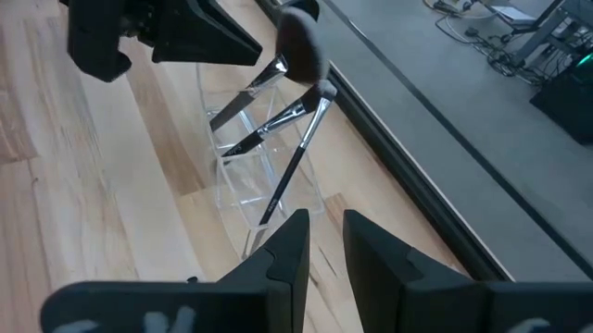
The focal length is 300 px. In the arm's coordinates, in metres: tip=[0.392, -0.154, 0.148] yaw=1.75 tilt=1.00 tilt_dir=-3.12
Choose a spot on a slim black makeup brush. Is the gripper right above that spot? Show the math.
Slim black makeup brush: at (299, 63)
Going straight down, the gripper lands at: (260, 307)
Gap right in the image ≈ 0.002 m
Gap up in the image ≈ 0.159 m
Image right, in the arm's axes = (cos(yaw), sin(yaw)) = (cos(1.75), sin(1.75)) = (-0.178, 0.984)
Image up, in the arm's axes = (-sin(yaw), cos(yaw)) = (-0.984, -0.178)
Move = gap right × image right + gap up × image up = 0.002 × (-0.178, 0.984) + 0.159 × (-0.984, -0.178) = (-0.157, -0.026) m
Target = tip + move = (0.392, -0.154) + (-0.157, -0.026) = (0.235, -0.180) m
Distance to move = √((-0.157)² + (-0.026)²) = 0.159 m
Lined up (within 0.02 m)? 0.159 ≥ 0.02, so no
